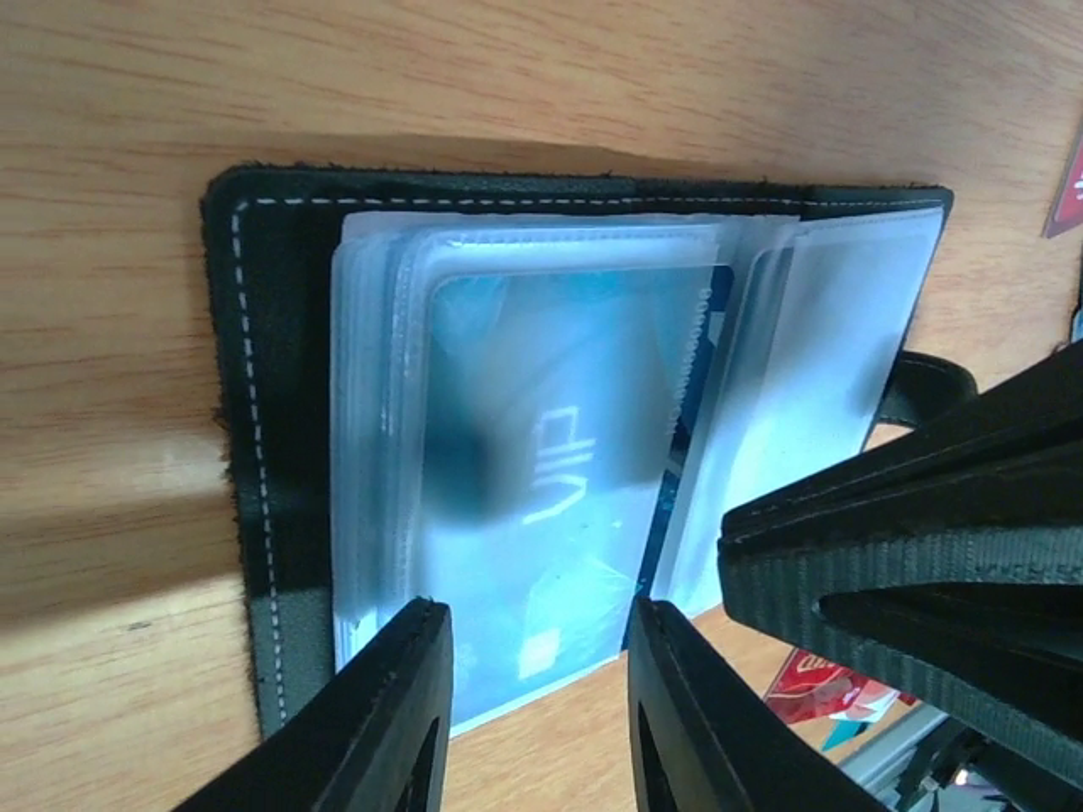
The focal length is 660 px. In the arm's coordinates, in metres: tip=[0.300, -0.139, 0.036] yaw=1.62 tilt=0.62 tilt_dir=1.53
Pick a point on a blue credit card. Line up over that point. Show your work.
Blue credit card: at (559, 491)
Where the gripper would land: (482, 570)
Error right in the image ≈ 0.015 m
Error up in the image ≈ 0.010 m
Image right, in the arm's axes = (cos(yaw), sin(yaw)) = (cos(1.62), sin(1.62)) = (-0.049, 0.999)
Image up, in the arm's axes = (-sin(yaw), cos(yaw)) = (-0.999, -0.049)
Move = error right × image right + error up × image up = 0.015 × (-0.049, 0.999) + 0.010 × (-0.999, -0.049) = (-0.011, 0.014) m
New position = tip + move = (0.300, -0.139) + (-0.011, 0.014) = (0.289, -0.125) m
Distance to move = √((-0.011)² + 0.014²) = 0.018 m
Lined up before moving (within 0.02 m)? 0.018 < 0.02, so yes
